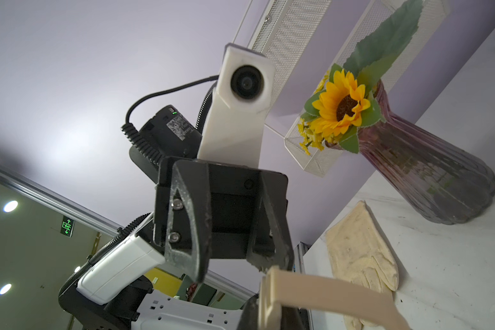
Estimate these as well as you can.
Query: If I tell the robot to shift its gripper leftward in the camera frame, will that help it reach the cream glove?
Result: no
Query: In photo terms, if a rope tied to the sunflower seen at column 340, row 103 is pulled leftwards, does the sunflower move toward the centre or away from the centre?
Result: toward the centre
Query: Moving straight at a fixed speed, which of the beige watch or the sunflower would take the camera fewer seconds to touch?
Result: the beige watch
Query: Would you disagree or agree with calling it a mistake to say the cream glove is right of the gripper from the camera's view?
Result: disagree
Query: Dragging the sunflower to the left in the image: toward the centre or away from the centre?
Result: toward the centre
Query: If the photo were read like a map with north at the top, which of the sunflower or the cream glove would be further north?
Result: the sunflower
